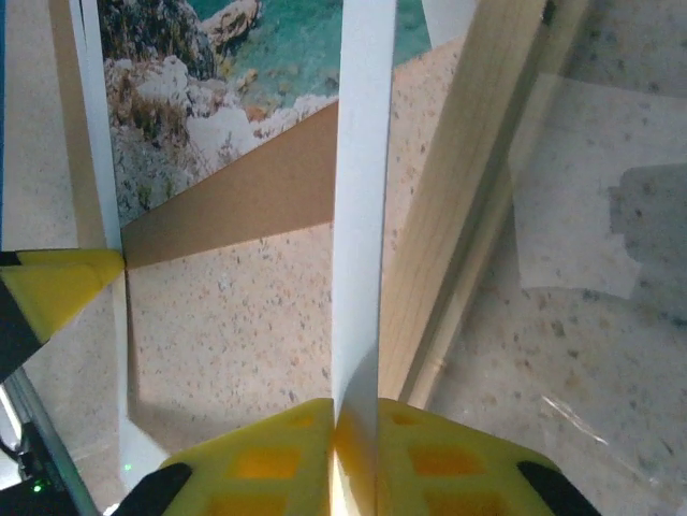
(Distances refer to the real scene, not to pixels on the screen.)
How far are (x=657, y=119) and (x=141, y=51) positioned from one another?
0.906 feet

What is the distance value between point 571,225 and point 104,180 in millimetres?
314

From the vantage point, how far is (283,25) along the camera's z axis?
0.180 metres

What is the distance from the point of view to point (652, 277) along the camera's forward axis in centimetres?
10.6

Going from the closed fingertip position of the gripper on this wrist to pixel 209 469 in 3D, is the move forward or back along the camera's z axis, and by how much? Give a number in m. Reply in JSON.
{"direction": "back", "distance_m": 0.031}

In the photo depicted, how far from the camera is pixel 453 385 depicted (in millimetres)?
144

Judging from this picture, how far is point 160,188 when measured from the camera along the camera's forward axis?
0.259 m

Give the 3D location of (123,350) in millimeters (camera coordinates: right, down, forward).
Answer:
(-166, 67, 314)

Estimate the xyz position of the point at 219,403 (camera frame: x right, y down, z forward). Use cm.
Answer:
(-7.2, 8.0, 23.8)

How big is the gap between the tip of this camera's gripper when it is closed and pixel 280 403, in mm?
120

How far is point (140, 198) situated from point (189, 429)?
15.2 cm

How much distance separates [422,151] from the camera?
0.144m

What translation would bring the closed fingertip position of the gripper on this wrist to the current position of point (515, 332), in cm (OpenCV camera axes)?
(5.1, -1.3, 3.6)

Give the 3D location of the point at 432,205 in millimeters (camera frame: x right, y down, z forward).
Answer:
(29, -19, 141)

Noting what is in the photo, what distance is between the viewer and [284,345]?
0.198 meters

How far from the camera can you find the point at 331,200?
0.562 feet

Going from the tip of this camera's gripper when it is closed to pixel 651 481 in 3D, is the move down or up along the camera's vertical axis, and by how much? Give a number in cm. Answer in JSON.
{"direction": "down", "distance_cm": 2.3}

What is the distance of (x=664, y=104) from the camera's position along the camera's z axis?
0.102 m

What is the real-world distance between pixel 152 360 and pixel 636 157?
0.290 m

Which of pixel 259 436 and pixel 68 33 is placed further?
pixel 68 33

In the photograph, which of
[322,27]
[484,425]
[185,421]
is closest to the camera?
[484,425]

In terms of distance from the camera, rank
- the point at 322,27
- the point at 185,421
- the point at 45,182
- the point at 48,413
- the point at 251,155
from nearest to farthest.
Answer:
the point at 322,27
the point at 251,155
the point at 185,421
the point at 45,182
the point at 48,413

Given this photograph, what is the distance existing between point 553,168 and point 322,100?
0.094 meters

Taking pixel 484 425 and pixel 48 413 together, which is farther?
pixel 48 413

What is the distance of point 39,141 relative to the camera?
0.405 meters

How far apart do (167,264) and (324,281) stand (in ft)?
0.428

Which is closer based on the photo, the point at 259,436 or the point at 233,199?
the point at 259,436
